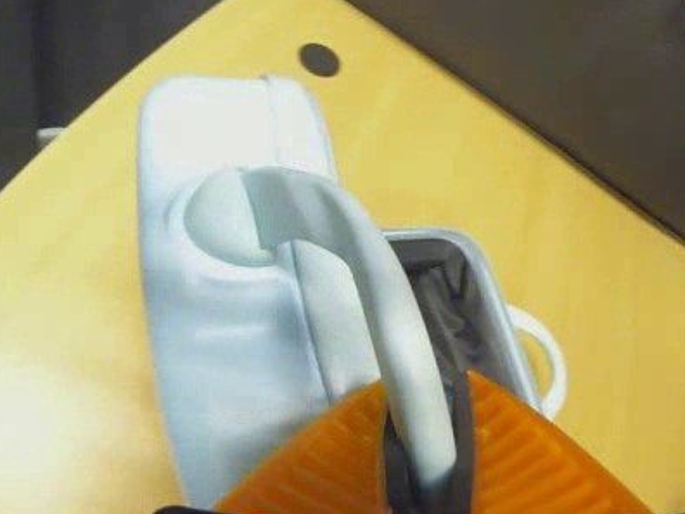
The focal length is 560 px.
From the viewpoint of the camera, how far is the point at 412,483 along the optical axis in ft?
0.346

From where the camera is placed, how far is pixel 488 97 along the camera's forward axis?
28.04 inches

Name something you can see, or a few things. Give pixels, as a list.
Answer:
- small light-blue suitcase (220, 303)

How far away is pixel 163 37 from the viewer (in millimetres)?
814

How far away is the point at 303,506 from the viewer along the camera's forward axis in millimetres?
94

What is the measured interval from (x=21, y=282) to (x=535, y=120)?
65.1 cm

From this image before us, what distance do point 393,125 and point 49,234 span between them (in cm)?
40.5

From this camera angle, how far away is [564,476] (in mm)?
96

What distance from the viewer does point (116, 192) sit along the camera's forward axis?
44.0 cm

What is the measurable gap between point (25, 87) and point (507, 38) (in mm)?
828

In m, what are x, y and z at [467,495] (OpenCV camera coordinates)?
(0.020, 0.051, 0.093)

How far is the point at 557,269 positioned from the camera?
2.101 feet

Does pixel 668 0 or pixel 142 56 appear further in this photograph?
pixel 142 56

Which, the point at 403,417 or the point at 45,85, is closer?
the point at 403,417

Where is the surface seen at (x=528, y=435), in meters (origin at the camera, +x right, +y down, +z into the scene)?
(0.038, 0.046, 0.112)

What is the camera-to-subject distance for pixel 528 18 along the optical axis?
0.559m

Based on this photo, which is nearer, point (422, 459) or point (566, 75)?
point (422, 459)

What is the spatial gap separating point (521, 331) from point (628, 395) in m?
0.186
